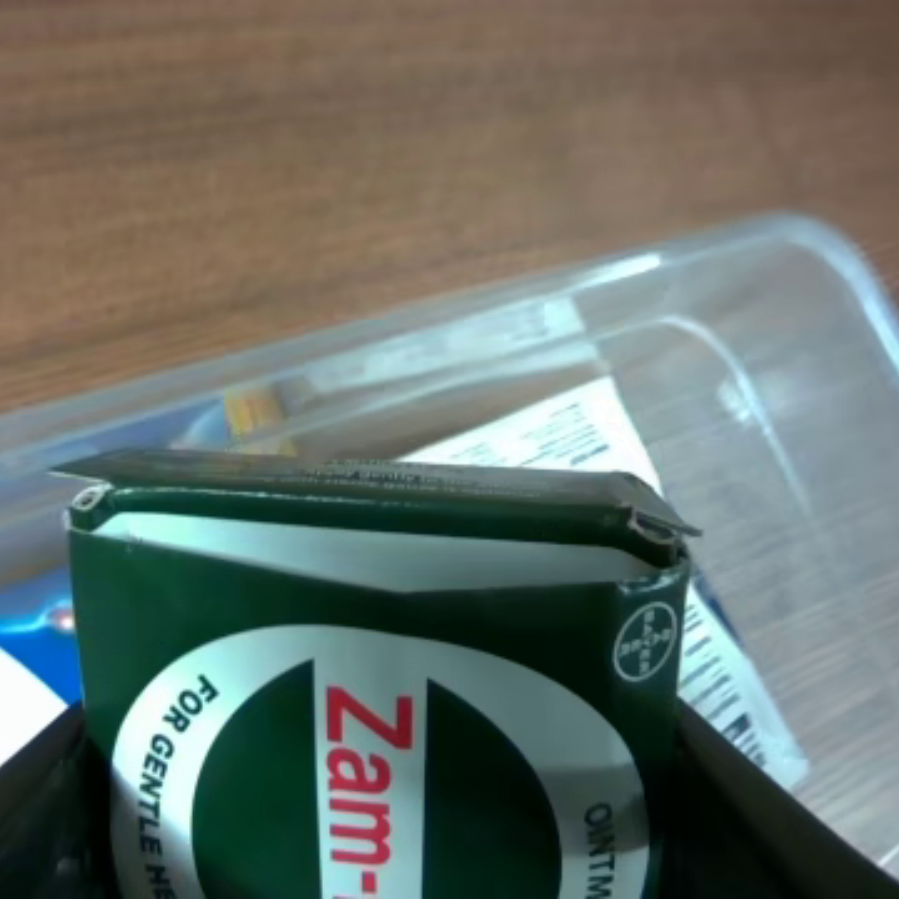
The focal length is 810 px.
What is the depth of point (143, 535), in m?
0.071
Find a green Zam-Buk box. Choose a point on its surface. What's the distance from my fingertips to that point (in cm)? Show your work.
Where the fingertips would meet: at (377, 737), depth ≈ 9.5 cm
Green Zam-Buk box: at (380, 633), depth ≈ 6.9 cm
Ahead = object depth − fingertip depth = 6.9 − 9.5 = -2.6 cm
Right of the fingertips ≈ 0.1 cm
Down from the fingertips ≈ -1.8 cm
Distance = √(ahead² + right² + down²) = √((-2.6)² + 0.1² + (-1.8)²) = 3.2 cm
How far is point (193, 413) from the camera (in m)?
0.208
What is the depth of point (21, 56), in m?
0.221
